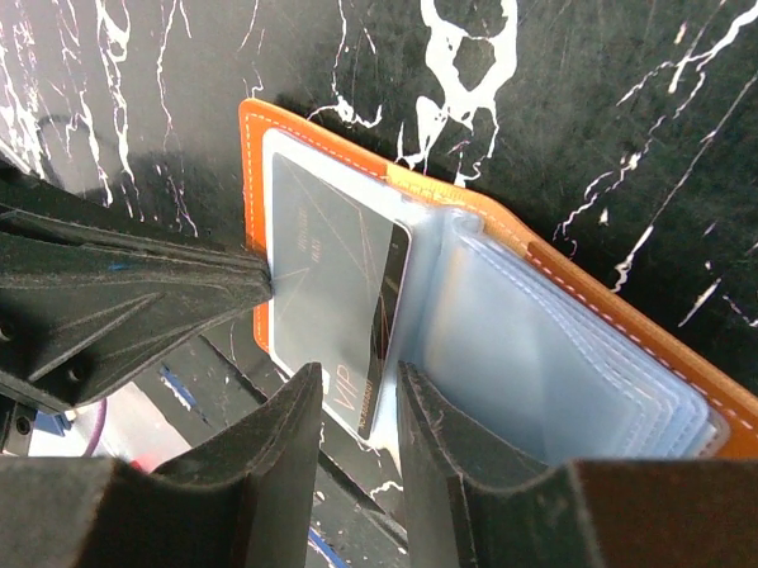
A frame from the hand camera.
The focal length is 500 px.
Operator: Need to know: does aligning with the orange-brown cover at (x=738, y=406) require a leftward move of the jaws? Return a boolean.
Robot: False
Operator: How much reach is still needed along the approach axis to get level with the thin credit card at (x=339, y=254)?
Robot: 0.020 metres.
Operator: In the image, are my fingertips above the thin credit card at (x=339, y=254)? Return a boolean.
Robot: False.
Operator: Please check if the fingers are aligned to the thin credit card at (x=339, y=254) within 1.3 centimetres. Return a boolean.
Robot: False
